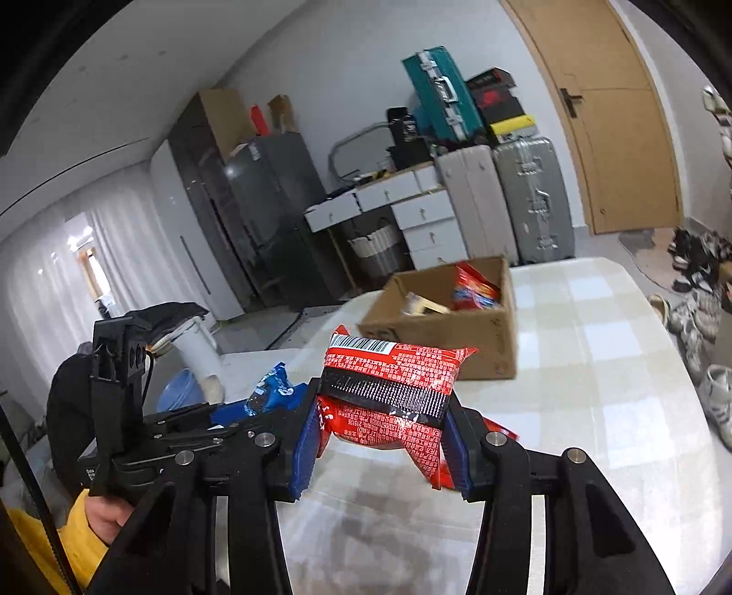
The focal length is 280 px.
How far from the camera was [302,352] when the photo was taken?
0.654m

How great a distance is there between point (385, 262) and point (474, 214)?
74.6 centimetres

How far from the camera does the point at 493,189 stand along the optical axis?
1.408 metres

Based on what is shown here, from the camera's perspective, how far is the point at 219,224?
255.9 centimetres

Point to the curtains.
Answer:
(68,269)

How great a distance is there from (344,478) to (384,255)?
72.21 inches

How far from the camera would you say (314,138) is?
86.81 inches

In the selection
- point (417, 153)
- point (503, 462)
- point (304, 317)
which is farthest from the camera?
point (304, 317)

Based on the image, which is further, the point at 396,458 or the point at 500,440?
the point at 396,458

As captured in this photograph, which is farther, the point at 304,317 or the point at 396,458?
the point at 304,317

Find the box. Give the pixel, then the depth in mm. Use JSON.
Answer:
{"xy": [438, 319], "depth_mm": 338}

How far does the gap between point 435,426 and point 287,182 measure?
95.77 inches

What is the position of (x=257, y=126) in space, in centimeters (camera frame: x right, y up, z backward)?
(-119.0, 187.1, -207.4)

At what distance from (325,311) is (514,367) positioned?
6.961ft

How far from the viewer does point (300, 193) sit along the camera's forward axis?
2180 millimetres

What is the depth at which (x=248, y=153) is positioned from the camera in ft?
6.303

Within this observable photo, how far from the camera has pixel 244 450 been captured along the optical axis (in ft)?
0.226

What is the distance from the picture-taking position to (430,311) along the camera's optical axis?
1.391 feet

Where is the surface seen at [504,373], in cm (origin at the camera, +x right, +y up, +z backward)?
(16.4, -7.3, -33.6)
